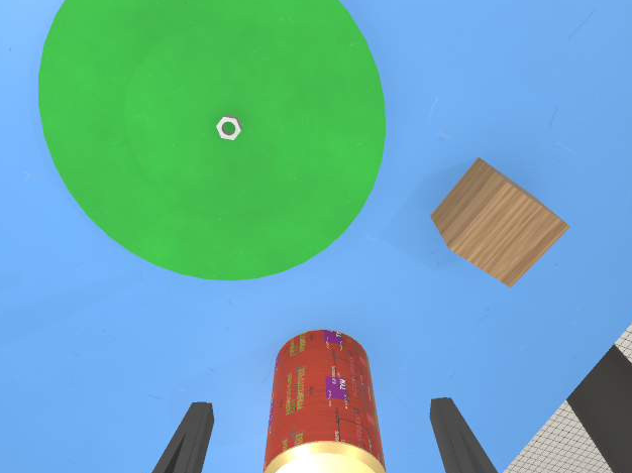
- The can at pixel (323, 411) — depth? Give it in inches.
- 10.9 in
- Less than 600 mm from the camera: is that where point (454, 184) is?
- yes
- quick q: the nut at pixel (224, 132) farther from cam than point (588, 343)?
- no
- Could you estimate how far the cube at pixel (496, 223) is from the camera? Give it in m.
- 0.262 m
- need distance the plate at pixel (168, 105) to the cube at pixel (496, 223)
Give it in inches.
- 8.0 in
